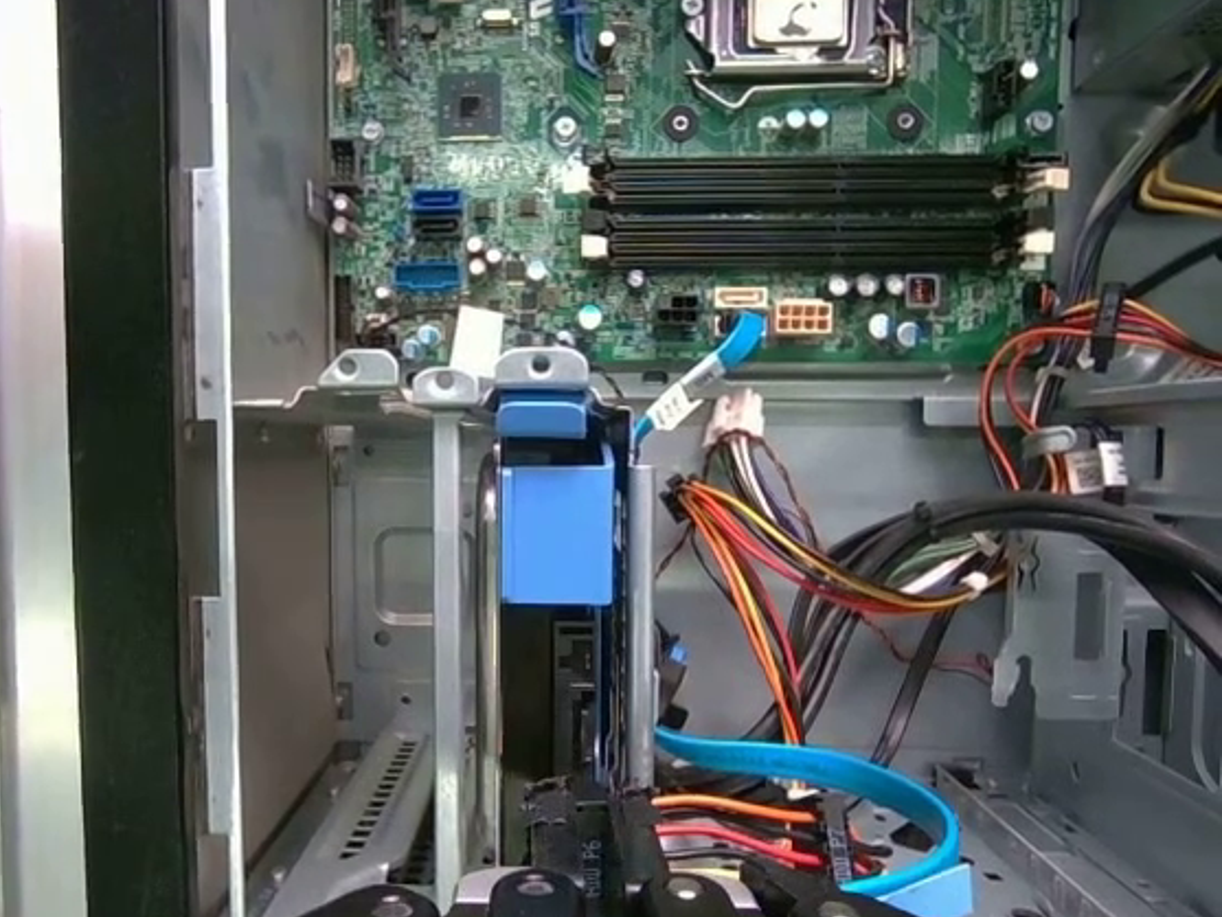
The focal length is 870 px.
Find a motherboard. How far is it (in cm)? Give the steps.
Pixel: (611, 154)
Endpoints: (332, 164), (1058, 164)
Size in the image = 1058 - 332 = 726 px
True size ~ 23.8 cm
Depth = focal length * true size / size in the image = 870 * 23.8 / 726 = 28.5 cm
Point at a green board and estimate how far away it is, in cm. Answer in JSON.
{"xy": [981, 16], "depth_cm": 28.8}
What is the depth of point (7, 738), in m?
0.34
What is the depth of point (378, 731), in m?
0.33
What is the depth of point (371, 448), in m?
0.32
